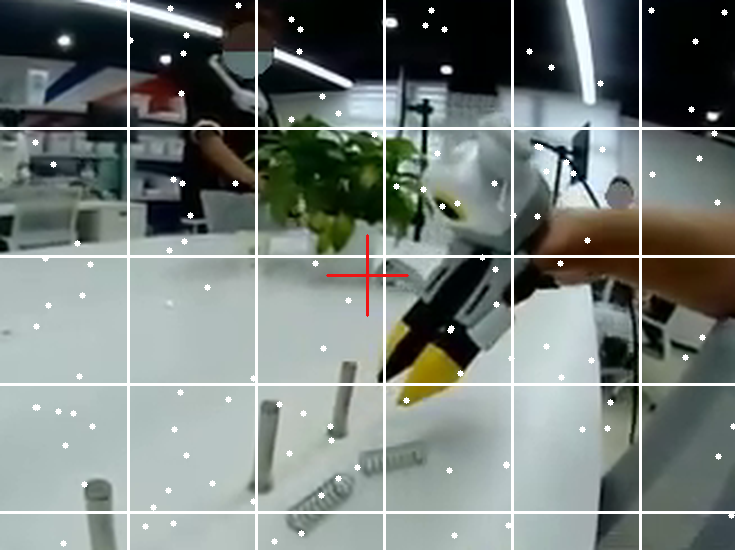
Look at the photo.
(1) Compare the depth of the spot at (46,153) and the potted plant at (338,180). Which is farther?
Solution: Looking at the spot at (46,153) and the potted plant at (338,180), the one further back is the spot at (46,153).
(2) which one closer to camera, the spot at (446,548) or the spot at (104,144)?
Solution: In this photo, of the spot at (446,548) and the spot at (104,144), the one closer to the camera is the spot at (446,548).
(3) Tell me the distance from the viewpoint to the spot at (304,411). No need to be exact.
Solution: The estimated depth of the spot at (304,411) from the camera is 38 centimetres.
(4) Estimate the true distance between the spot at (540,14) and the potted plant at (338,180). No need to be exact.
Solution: As the crow flies, the spot at (540,14) to the potted plant at (338,180) is 374 centimetres.
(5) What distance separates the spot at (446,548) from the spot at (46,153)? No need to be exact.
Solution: The spot at (446,548) and the spot at (46,153) sit about 470 centimetres from each other.
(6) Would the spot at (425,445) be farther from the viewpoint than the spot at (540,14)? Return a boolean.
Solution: false
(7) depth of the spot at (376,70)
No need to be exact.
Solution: From the viewpoint of this photo, the spot at (376,70) is 507 centimetres away.
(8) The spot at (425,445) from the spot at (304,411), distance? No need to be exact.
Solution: From the spot at (425,445) to the spot at (304,411) it is 10 centimetres.
